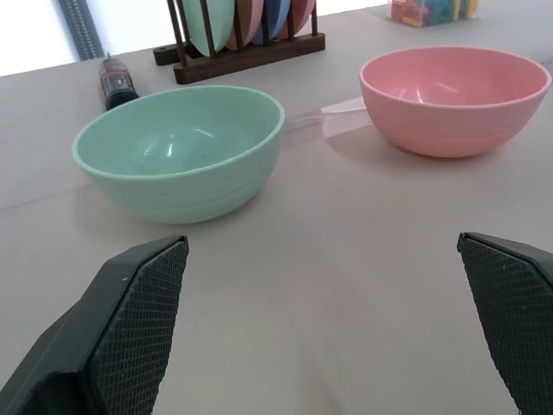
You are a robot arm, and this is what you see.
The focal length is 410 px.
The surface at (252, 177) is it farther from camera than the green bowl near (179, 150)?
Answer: No.
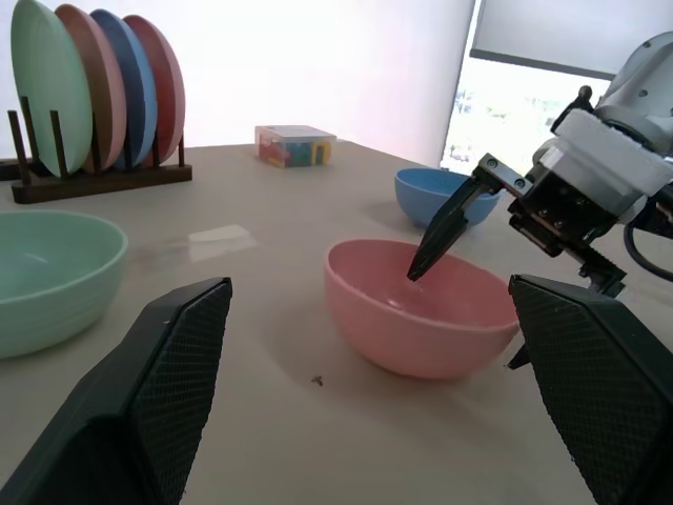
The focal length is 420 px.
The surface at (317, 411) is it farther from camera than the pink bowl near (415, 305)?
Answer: No.
